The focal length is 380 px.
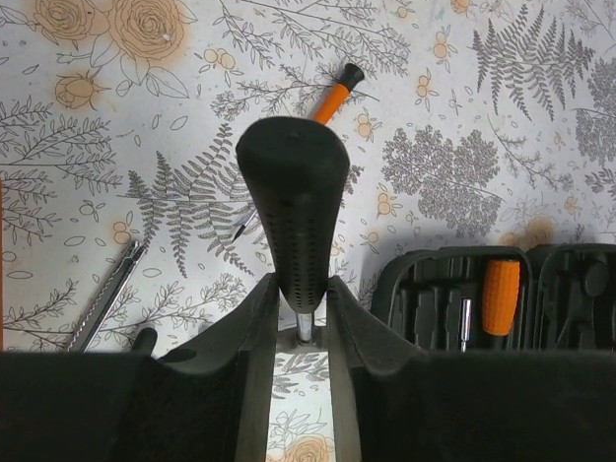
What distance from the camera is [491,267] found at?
0.31m

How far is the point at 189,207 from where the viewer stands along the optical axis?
0.777ft

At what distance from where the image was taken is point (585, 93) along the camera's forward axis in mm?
369

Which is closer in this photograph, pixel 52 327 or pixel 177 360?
pixel 177 360

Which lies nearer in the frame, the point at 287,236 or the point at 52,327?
the point at 287,236

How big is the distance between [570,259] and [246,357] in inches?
15.74

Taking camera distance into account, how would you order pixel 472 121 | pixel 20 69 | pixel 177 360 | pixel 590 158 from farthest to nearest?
pixel 590 158, pixel 472 121, pixel 20 69, pixel 177 360

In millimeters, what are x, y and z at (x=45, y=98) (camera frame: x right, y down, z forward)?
(-140, -71, 204)

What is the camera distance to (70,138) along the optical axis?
0.21 m

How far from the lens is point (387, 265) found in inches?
11.34

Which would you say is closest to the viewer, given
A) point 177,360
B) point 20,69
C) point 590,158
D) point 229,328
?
point 177,360

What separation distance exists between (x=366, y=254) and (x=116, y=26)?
0.21 metres

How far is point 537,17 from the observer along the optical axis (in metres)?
0.34

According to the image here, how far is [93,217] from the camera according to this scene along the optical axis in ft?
0.71

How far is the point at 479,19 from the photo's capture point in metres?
0.31

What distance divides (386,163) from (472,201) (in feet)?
0.30

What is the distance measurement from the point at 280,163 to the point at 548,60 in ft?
1.27

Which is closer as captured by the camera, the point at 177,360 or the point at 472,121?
the point at 177,360

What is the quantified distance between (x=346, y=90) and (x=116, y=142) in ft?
0.48

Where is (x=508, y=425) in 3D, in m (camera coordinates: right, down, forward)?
(0.016, 0.016, 0.030)

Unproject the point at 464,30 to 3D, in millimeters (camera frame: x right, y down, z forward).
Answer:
(126, -162, 306)

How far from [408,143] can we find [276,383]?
0.20 meters

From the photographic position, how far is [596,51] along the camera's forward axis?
37.0 cm
